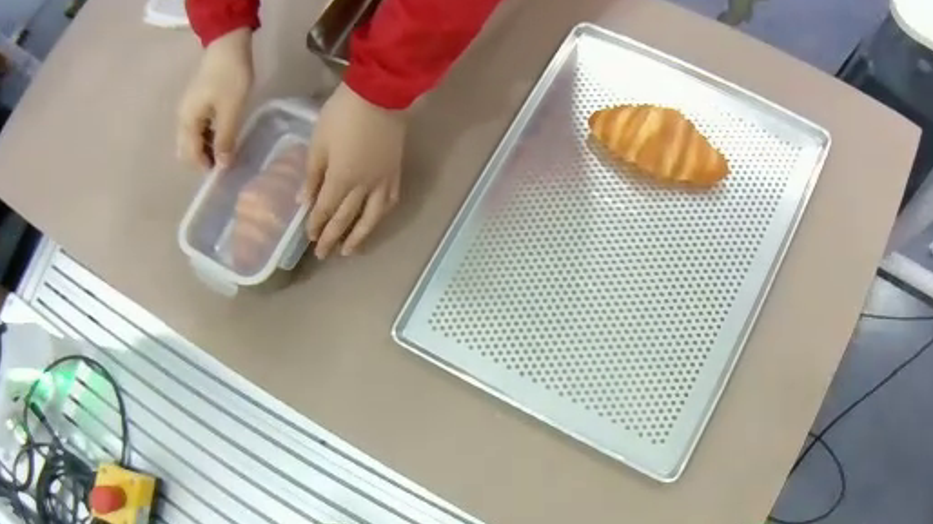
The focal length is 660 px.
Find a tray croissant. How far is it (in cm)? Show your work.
Pixel: (656, 145)
Edge pixels: (605, 109), (721, 177)
Size in pixels = sqrt((721 - 605)^2 + (177 - 109)^2) = 134 px
True size: about 13.4 cm
Depth = focal length * true size / size in pixels = 660 * 13.4 / 134 = 66.0 cm
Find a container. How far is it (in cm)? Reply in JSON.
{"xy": [245, 216], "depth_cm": 63.8}
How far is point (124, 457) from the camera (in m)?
0.777
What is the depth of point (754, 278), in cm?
62.1
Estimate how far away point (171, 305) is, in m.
0.662
